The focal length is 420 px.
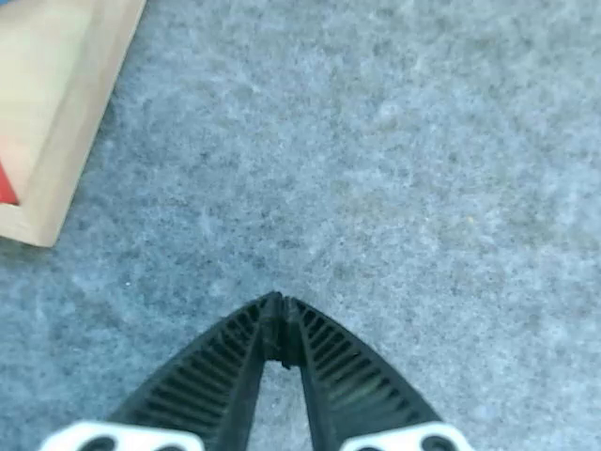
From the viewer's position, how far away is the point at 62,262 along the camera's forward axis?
0.434 ft

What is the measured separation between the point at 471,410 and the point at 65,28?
0.181 metres

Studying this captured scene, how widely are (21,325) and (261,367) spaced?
0.079 metres

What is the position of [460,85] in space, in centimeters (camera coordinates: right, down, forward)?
(5.1, -4.8, 14.7)

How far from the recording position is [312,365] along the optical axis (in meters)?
0.093

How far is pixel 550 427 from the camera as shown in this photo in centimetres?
13.2

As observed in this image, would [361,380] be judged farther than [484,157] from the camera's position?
No

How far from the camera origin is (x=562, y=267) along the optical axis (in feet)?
0.455

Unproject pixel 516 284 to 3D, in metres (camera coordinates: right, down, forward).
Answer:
(0.066, 0.019, 0.138)

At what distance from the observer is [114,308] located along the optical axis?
131 mm

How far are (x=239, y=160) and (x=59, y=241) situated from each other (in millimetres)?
62

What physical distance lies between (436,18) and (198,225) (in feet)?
0.362

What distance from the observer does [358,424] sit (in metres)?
0.079

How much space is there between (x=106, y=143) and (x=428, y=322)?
0.119 m

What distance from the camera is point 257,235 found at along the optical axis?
0.447 ft

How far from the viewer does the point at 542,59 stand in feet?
0.493

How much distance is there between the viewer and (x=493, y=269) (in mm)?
138

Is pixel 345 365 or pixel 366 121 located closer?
pixel 345 365

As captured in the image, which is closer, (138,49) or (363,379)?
(363,379)

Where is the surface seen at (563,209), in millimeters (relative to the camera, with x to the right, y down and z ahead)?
(83, -5, 142)
